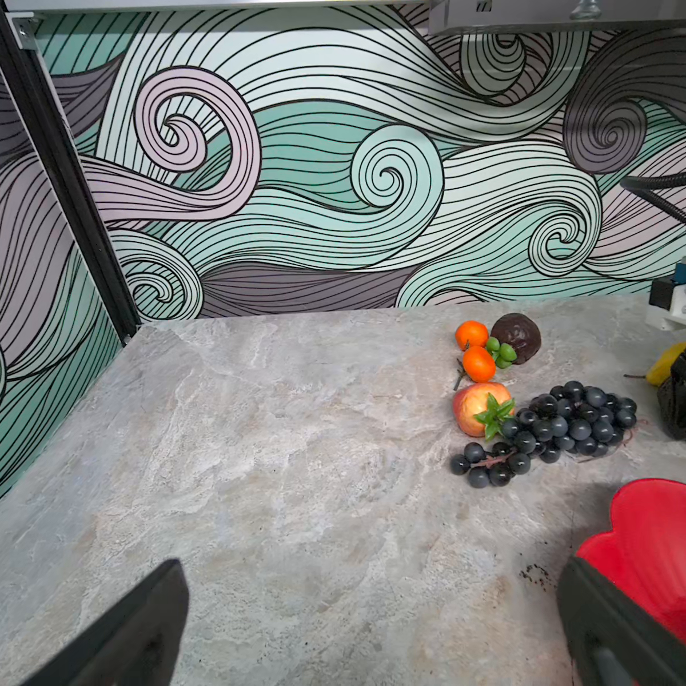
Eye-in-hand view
1. Relative to the gripper, how far over to the left or right is the dark round fruit at pixel 480,477? [centimeters]
The sideways correction needed to align the end effector with the dark round fruit at pixel 480,477 is 10.1 centimeters right.
2. How far forward until the jaws are level with the dark round fruit at pixel 480,477? [centimeters]
Only counting the approach direction, the dark round fruit at pixel 480,477 is forward of the fingertip plane by 20.1 centimeters.
